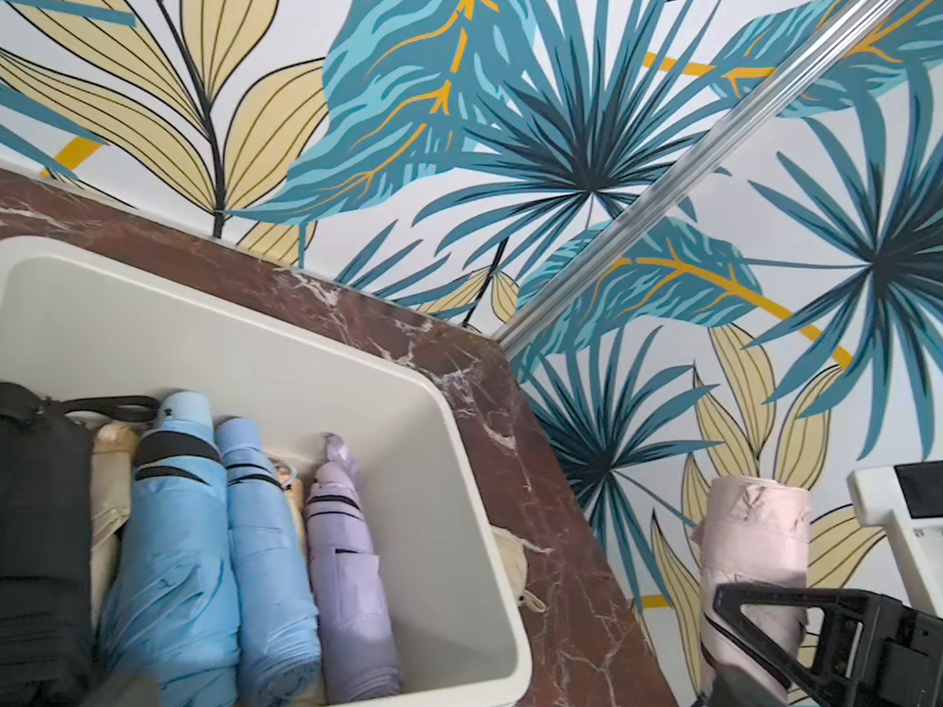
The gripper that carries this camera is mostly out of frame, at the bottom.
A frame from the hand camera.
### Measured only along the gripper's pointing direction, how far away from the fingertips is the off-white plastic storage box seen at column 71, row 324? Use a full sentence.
Moving straight along its axis, the tool tip reaches the level of the off-white plastic storage box seen at column 71, row 324 after 20.9 centimetres.

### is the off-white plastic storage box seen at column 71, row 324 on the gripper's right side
no

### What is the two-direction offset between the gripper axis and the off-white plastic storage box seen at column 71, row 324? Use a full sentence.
To center the off-white plastic storage box seen at column 71, row 324 on the tool axis, the gripper moves 18.4 centimetres to the left and 2.5 centimetres down.

